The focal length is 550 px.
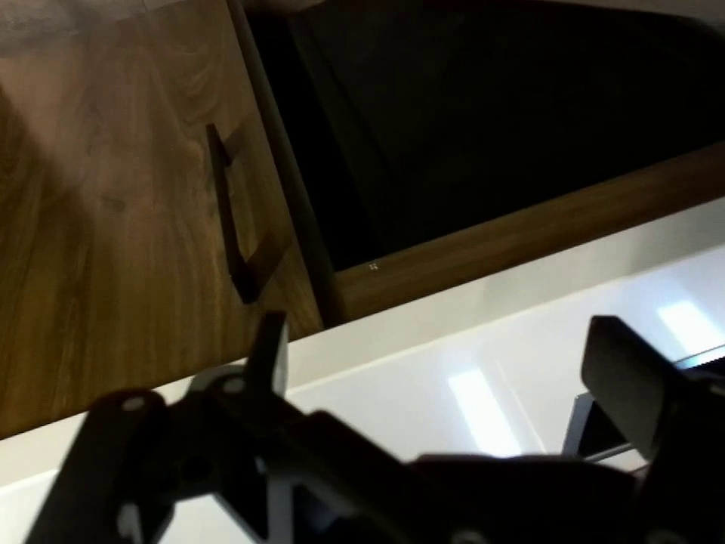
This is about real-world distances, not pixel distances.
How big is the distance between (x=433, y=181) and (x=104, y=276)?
357 millimetres

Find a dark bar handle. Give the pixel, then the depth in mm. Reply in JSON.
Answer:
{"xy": [229, 220], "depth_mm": 451}

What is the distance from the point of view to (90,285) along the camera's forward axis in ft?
1.545

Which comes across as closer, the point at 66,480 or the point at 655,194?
the point at 66,480

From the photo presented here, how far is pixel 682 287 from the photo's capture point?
393 mm

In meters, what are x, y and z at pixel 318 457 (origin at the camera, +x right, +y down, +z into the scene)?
(-0.007, 0.029, 0.086)

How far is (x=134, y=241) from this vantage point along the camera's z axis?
499mm

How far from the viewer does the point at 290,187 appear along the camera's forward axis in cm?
50.8

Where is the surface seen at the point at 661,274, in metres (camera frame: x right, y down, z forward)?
(0.198, 0.002, 0.381)

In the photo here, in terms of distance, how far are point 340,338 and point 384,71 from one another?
0.535 m

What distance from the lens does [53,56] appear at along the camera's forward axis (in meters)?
0.829

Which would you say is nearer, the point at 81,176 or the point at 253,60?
the point at 81,176

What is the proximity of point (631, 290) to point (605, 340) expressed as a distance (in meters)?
0.258

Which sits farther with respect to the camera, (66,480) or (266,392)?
(266,392)

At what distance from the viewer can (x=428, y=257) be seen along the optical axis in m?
0.423

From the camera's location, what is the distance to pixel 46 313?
1.498 ft

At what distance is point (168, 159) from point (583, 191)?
0.405 meters

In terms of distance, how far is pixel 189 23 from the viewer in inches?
31.84

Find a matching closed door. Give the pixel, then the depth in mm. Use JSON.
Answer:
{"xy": [91, 189], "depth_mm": 570}
